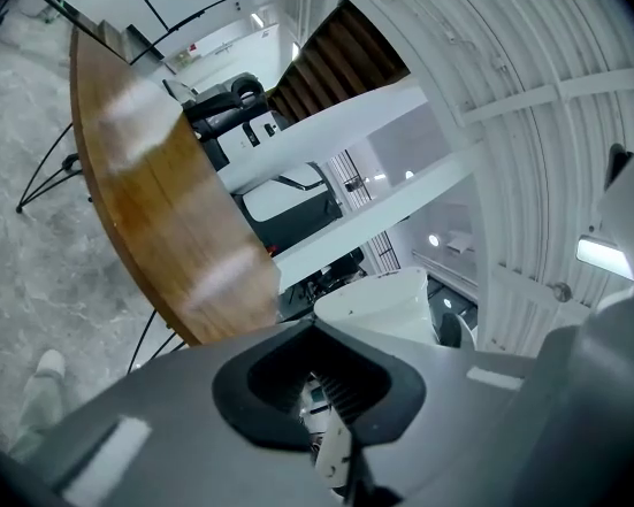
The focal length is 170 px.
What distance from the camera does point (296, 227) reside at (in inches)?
64.25

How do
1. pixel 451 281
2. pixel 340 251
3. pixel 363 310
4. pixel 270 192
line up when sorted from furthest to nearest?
1. pixel 451 281
2. pixel 270 192
3. pixel 340 251
4. pixel 363 310

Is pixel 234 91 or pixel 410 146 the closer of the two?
pixel 234 91

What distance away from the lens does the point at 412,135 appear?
4615 millimetres

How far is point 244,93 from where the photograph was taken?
70.6cm

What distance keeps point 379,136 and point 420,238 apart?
180.18 inches

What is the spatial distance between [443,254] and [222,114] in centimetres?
809.2

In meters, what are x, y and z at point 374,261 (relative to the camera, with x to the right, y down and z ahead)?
(2.407, 0.355, 7.098)

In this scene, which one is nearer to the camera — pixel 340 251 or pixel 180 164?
pixel 180 164

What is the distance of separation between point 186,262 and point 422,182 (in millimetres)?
1560

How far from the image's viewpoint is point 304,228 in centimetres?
164.9

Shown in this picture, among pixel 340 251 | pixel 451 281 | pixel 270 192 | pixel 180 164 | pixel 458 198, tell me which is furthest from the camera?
pixel 451 281

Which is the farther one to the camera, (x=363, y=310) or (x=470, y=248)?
(x=470, y=248)

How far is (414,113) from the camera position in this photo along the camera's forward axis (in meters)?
4.078

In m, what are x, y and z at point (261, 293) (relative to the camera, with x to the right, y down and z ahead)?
(-0.178, 0.132, 0.543)

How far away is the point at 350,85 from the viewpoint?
5.419ft

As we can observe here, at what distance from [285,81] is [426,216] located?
6567 mm

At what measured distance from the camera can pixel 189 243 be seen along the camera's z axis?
32.0 cm

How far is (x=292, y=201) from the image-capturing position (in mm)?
1567

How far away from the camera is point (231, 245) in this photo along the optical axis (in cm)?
50.9

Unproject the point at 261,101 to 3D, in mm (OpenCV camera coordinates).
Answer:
(-754, -2075, 1806)

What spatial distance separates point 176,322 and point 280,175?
167.1 centimetres

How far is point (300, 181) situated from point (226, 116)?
147.0 cm
